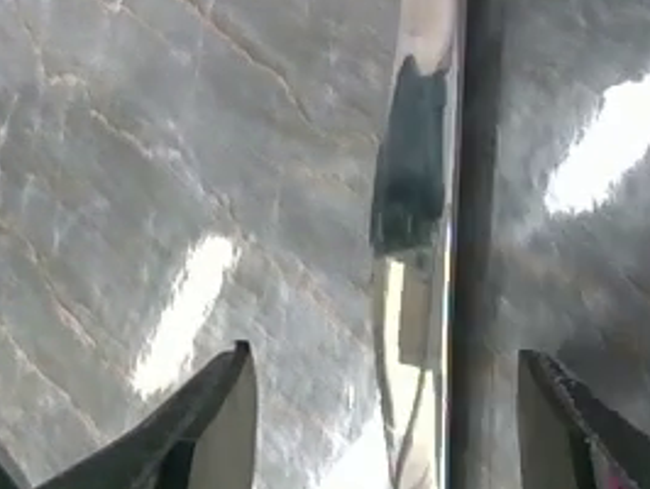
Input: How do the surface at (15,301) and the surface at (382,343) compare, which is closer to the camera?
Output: the surface at (382,343)
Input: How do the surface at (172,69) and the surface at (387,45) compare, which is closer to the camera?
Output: the surface at (387,45)
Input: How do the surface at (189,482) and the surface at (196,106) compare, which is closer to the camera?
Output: the surface at (189,482)
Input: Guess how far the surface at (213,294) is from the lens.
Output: 20.5 cm
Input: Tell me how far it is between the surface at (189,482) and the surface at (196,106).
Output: 10.8 cm
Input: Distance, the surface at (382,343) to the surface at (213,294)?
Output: 4.6 cm
